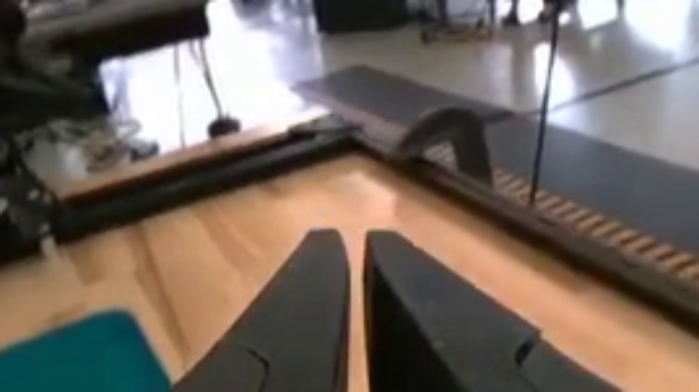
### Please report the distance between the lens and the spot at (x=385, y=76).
Depth: 449.0 centimetres.

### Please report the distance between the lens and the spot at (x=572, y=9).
Depth: 521.1 centimetres.

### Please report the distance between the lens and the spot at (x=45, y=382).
Depth: 49.5 centimetres.

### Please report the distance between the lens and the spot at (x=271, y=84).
Depth: 475.1 centimetres.

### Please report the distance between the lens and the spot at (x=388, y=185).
Depth: 76.1 centimetres.

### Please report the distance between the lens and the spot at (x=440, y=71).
Depth: 442.4 centimetres.

